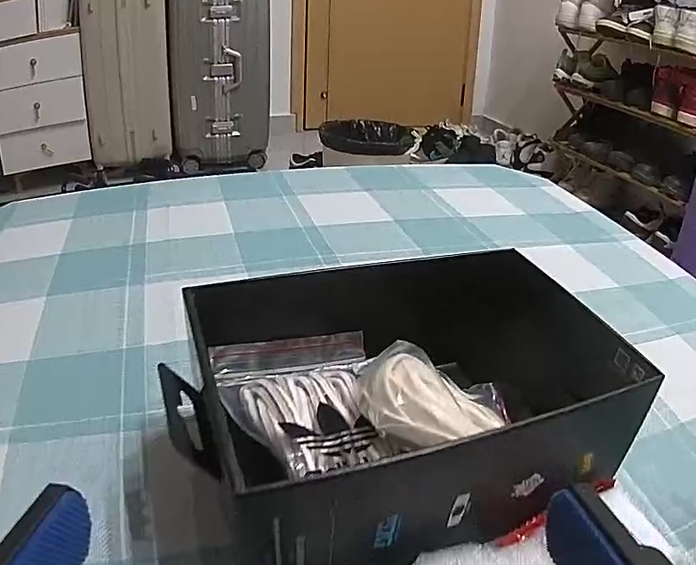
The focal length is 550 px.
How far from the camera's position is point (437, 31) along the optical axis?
242.3 centimetres

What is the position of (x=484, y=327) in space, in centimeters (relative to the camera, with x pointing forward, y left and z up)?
(30.1, -7.7, -2.5)

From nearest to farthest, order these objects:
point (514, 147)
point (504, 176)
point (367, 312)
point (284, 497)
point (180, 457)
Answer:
point (284, 497)
point (180, 457)
point (367, 312)
point (504, 176)
point (514, 147)

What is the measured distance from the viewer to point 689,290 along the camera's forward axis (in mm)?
430

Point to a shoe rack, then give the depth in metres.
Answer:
(643, 67), 1.477 metres

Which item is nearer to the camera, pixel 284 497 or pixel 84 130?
pixel 284 497

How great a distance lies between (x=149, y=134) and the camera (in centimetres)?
179.4

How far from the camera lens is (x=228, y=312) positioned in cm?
24.4

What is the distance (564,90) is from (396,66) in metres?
0.941

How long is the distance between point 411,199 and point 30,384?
40.0 cm

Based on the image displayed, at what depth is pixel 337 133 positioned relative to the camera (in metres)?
1.377

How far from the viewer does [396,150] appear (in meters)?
1.294

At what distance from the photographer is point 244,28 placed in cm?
170.1

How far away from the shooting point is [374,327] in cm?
27.8

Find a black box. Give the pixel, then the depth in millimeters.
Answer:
[580, 440], 192 millimeters

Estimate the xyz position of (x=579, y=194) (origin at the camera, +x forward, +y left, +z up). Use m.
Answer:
(1.791, -0.814, 0.322)

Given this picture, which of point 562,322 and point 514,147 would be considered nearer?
point 562,322

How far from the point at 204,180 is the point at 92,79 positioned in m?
1.398

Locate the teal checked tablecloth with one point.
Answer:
(38,379)

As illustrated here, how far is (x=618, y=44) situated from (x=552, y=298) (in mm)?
1797
